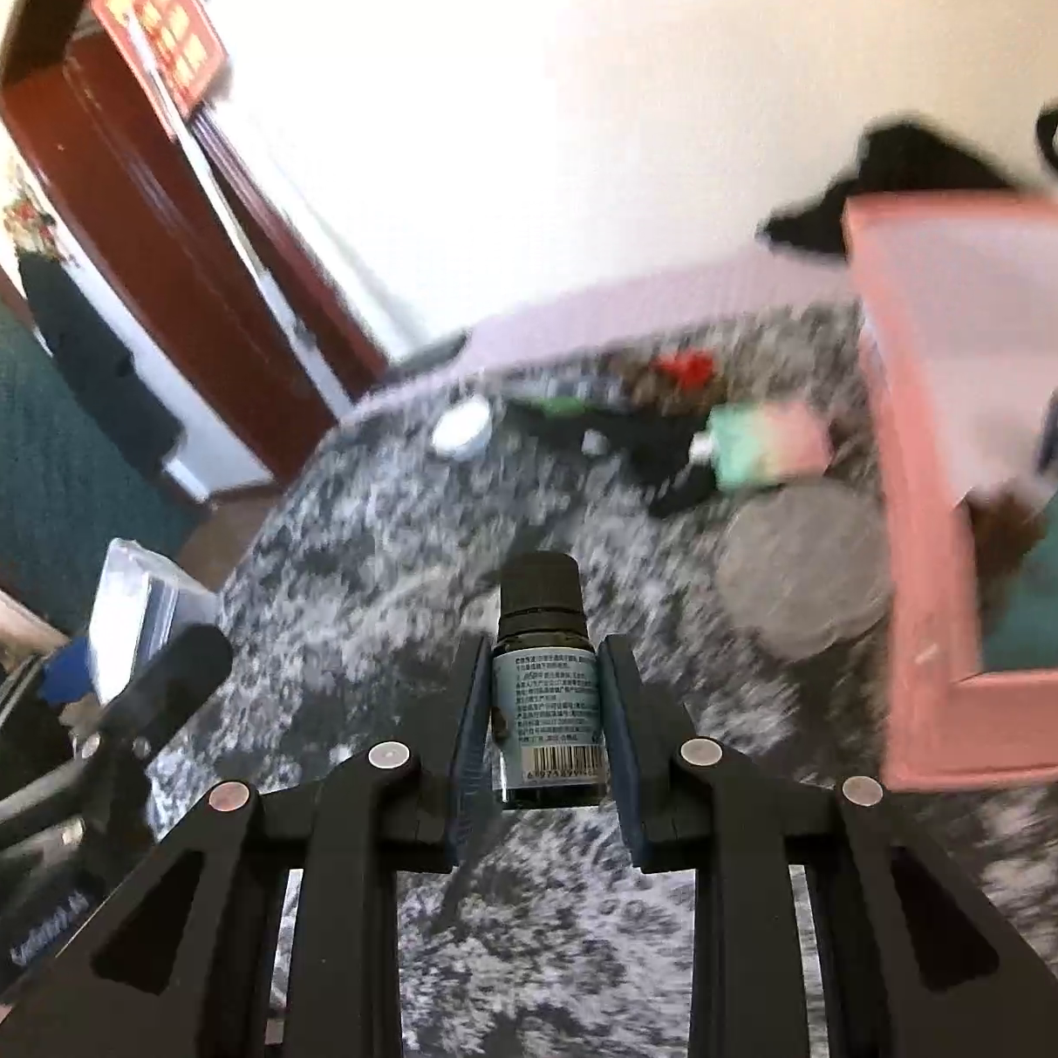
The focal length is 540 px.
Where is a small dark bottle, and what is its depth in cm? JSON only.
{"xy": [549, 746], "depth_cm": 9.7}
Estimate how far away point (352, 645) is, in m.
0.42
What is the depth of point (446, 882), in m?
0.25
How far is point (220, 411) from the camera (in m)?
1.57
